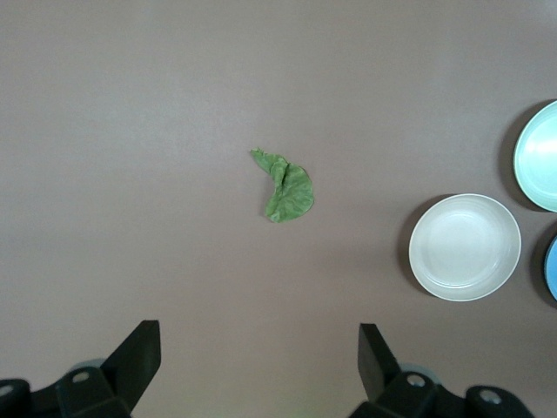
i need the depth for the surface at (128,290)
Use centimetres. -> 65.8 centimetres
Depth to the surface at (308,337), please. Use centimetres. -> 66.1 centimetres
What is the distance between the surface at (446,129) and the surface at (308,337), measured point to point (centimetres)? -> 46.3 centimetres
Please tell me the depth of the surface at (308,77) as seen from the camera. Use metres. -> 0.587 metres
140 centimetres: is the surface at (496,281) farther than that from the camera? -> No
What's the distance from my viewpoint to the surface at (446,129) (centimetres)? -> 59.2 centimetres
